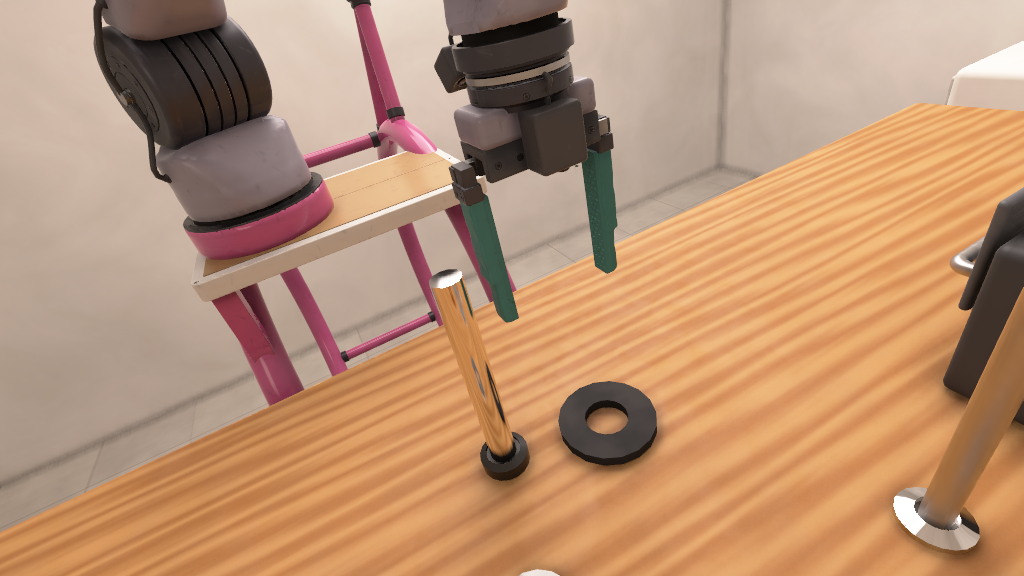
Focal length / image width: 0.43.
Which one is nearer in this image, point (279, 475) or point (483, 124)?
point (483, 124)

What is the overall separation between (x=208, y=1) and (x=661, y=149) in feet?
8.220

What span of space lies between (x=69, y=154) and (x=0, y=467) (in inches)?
50.15

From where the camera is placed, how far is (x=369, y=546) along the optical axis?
383 mm

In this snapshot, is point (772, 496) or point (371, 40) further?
point (371, 40)

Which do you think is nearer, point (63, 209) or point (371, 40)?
point (371, 40)

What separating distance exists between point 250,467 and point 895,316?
68.0 centimetres

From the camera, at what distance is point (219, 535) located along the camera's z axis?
0.421 m

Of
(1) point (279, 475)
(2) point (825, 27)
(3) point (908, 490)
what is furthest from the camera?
(2) point (825, 27)

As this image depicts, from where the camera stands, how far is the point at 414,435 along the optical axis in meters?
0.472

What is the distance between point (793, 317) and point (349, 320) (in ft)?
6.593

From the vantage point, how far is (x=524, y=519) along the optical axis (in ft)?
1.230

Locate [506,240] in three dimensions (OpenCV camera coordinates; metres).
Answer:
(-0.029, -0.247, 2.413)

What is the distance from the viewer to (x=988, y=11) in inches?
63.09

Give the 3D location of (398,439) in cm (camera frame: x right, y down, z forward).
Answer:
(-11.5, 15.4, 47.2)

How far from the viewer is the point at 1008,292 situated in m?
0.326

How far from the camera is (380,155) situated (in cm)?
110.1

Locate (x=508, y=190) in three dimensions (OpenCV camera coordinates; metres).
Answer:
(-0.017, -0.482, 2.298)

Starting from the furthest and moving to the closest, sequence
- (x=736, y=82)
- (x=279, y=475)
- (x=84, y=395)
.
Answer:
(x=736, y=82) → (x=84, y=395) → (x=279, y=475)

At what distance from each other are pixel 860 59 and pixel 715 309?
7.150 ft

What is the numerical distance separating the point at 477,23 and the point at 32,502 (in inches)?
96.91

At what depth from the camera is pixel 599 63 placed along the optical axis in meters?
2.240

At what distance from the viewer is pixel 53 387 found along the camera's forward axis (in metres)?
1.758
